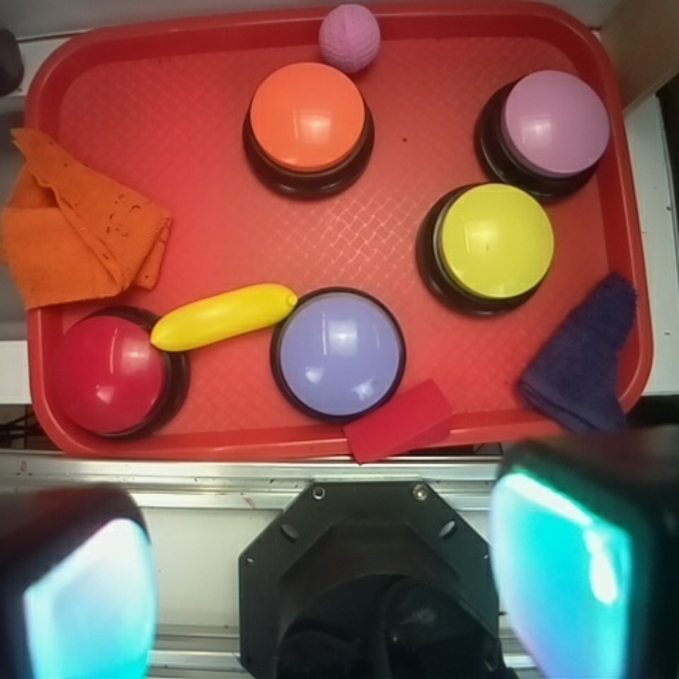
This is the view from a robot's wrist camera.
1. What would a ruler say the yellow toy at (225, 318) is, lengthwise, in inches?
3.6 inches
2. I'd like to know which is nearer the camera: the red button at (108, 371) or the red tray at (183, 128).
The red button
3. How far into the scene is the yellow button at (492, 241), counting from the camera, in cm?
28.3 centimeters
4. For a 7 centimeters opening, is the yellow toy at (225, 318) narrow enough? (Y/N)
Y
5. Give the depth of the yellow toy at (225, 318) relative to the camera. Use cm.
28.6 centimeters
